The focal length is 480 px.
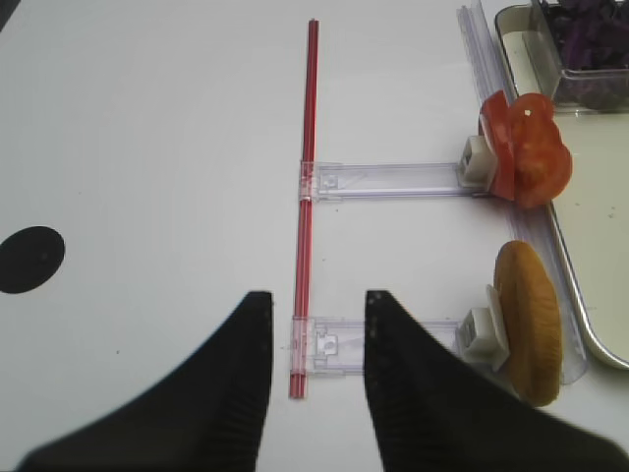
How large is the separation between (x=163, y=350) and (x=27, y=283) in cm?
13.1

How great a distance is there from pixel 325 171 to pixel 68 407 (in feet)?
0.842

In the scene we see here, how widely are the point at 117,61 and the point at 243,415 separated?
522mm

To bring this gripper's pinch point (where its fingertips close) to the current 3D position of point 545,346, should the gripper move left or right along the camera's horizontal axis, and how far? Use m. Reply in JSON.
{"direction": "right", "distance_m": 0.110}

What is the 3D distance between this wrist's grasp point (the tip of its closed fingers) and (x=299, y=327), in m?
0.224

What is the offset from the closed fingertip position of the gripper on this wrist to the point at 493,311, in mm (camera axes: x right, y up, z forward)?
(104, -30, 163)

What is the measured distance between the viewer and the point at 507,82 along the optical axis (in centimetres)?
45.0

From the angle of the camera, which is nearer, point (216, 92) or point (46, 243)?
point (46, 243)

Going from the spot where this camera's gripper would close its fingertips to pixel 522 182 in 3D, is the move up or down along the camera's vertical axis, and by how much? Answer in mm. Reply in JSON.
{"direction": "up", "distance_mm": 50}

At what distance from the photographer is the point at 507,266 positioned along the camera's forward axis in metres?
0.274

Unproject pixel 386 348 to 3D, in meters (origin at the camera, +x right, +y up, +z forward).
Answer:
(0.013, -0.026, 0.092)

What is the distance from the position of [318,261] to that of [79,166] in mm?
242

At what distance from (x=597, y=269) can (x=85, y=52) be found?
537mm

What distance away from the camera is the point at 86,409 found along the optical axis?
32.0 centimetres

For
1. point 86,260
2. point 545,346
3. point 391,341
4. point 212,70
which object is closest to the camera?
point 391,341

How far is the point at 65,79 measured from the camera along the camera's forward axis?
1.680 ft

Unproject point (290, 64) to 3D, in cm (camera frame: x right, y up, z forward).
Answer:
(-2.6, 15.4, 49.9)

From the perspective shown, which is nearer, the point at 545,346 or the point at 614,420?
the point at 545,346

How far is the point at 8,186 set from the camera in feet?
1.423

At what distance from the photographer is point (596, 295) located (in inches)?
13.28

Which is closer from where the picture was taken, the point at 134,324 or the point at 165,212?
the point at 134,324

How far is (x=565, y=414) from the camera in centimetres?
29.7

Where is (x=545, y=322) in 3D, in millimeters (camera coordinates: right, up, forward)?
(112, -53, 235)

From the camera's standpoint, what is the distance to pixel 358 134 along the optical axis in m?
0.437

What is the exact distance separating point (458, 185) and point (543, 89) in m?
0.135

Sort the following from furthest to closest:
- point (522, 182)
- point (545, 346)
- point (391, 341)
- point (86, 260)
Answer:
1. point (86, 260)
2. point (522, 182)
3. point (545, 346)
4. point (391, 341)

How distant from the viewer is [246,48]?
1.698ft
